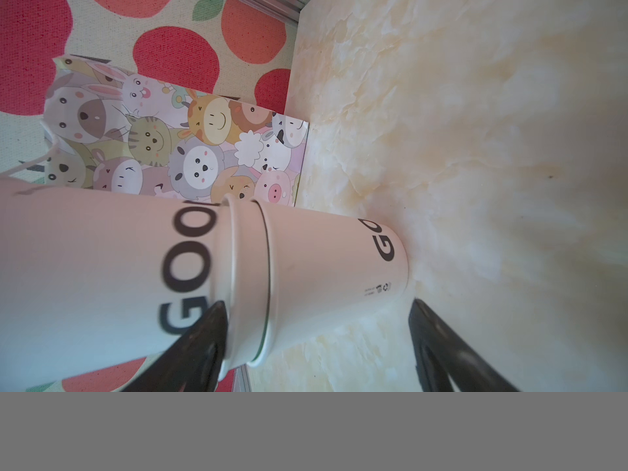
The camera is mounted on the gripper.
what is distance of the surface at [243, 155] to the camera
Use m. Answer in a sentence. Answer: The surface at [243, 155] has a depth from the camera of 0.284 m.
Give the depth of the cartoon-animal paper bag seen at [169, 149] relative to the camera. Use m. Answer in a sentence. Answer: The z-distance from the camera to the cartoon-animal paper bag seen at [169, 149] is 0.248 m.
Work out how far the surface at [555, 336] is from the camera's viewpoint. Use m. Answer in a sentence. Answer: The camera is separated from the surface at [555, 336] by 0.097 m.
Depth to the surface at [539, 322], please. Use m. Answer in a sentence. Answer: From where the picture was taken, the surface at [539, 322] is about 0.101 m away.
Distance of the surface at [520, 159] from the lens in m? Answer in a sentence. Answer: The distance from the camera to the surface at [520, 159] is 0.113 m.
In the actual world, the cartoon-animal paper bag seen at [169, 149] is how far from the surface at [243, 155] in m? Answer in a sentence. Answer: As the crow flies, the cartoon-animal paper bag seen at [169, 149] to the surface at [243, 155] is 0.081 m.
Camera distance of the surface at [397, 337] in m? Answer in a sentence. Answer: Relative to the camera, the surface at [397, 337] sits at a depth of 0.164 m.
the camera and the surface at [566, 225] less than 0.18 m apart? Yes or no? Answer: Yes.
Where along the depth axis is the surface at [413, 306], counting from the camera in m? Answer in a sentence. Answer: The camera is separated from the surface at [413, 306] by 0.095 m.
